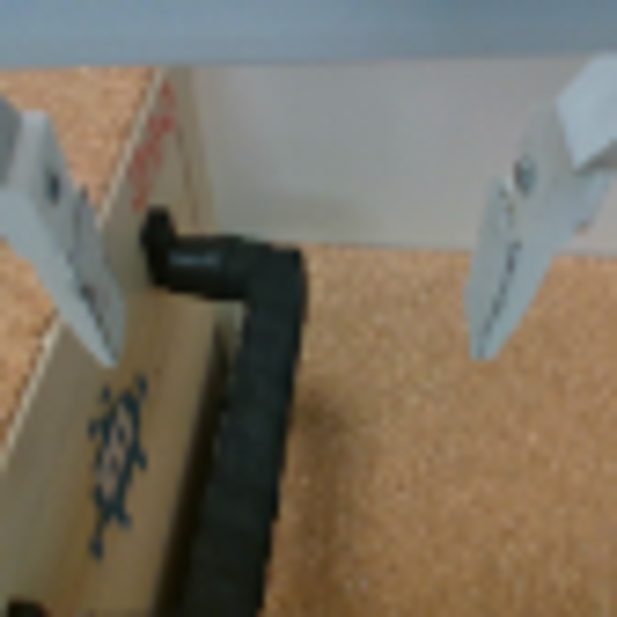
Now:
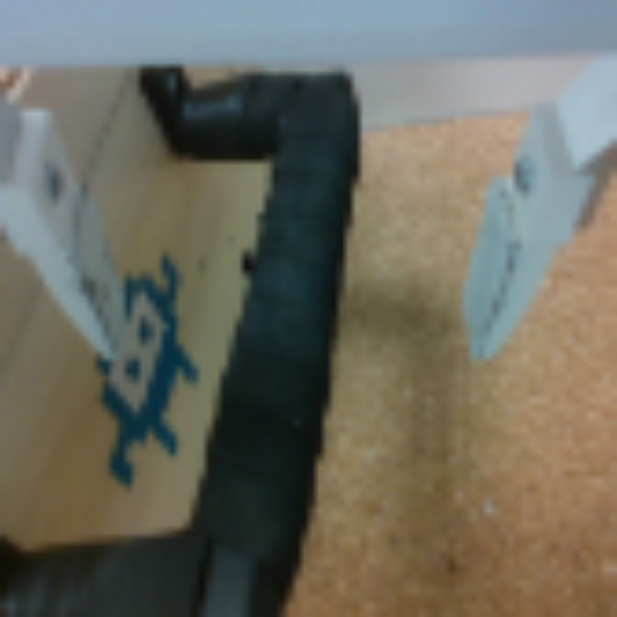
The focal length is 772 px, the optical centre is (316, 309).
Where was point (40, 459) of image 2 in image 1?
[57, 548]
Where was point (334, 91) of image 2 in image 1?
[291, 264]
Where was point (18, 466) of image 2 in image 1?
[46, 555]
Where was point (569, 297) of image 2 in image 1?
[435, 414]
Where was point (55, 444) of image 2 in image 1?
[65, 535]
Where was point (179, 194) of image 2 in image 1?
[153, 315]
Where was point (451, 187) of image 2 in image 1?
[351, 304]
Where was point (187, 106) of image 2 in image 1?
[173, 252]
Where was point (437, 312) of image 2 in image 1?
[332, 413]
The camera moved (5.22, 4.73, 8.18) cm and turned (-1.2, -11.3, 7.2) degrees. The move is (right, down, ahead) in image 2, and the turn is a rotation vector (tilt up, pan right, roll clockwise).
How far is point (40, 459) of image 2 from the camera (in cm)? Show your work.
In image 1: (57, 548)
Lens distortion: small
Without the rotation = (57, 548) rotated by (1.2, 11.3, -7.2) degrees = (248, 541)
Parallax in x = 248 - 40 = 208 px
Pixels from centre = 248 - 316 = -68 px
Depth = (focal length * move right - pixels from centre * move ahead) / parallax = (772 * 5.22 - (-68) * 8.18) / 208 = (4029.84 - (-556.24)) / 208 = 4586.08 / 208 = 22.0 cm
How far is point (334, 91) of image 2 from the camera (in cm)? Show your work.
In image 1: (291, 264)
Lens distortion: small
Without the rotation = (291, 264) rotated by (1.2, 11.3, -7.2) degrees = (437, 241)
Parallax in y = 241 - 91 = 150 px
Pixels from centre = 241 - 309 = -68 px
Depth = (focal length * move down - pixels from centre * move ahead) / parallax = (772 * 4.73 - (-68) * 8.18) / 150 = (3651.56 - (-556.24)) / 150 = 4207.8 / 150 = 28.1 cm
